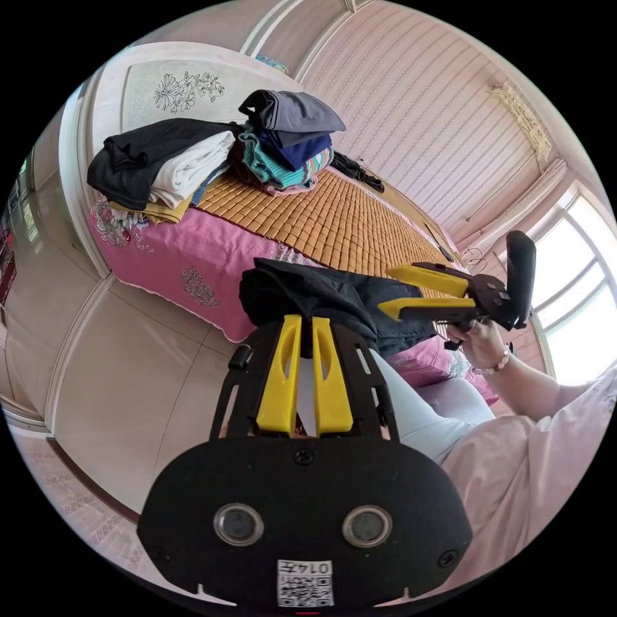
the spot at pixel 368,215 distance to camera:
75.8 centimeters.
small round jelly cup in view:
No.
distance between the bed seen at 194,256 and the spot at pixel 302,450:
42.6 centimeters.
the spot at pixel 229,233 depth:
36.7 centimeters.
